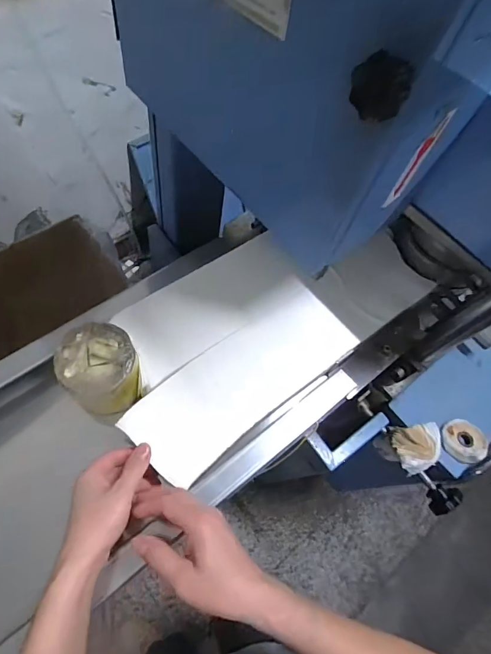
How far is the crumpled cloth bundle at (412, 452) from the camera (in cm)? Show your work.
Endpoints: (416, 424), (416, 474)
True size ≈ 8.7 cm
Size in the image = 474 - 424 = 50 px
Focal length ≈ 380 px
Depth = focal length * true size / size in the image = 380 * 8.7 / 50 = 66.1 cm
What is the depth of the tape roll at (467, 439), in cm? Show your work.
Endpoints: (442, 442), (488, 442)
True size ≈ 8.2 cm
Size in the image = 488 - 442 = 46 px
Depth = focal length * true size / size in the image = 380 * 8.2 / 46 = 67.7 cm
